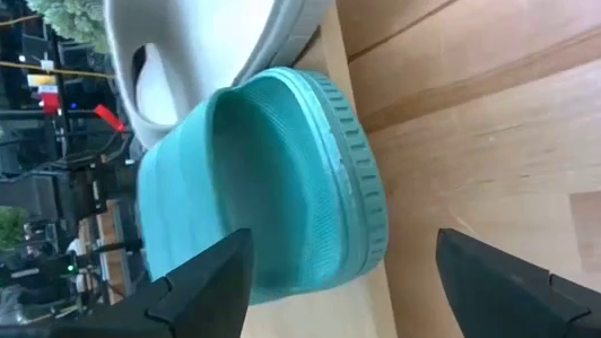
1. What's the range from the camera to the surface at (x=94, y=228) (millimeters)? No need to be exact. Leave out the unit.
1465
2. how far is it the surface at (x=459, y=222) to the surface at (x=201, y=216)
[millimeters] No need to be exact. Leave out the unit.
116
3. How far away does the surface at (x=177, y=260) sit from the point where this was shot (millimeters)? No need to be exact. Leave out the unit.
166
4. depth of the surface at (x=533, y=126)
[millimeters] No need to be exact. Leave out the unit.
136
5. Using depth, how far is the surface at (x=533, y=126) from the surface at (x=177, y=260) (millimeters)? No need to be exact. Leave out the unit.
158
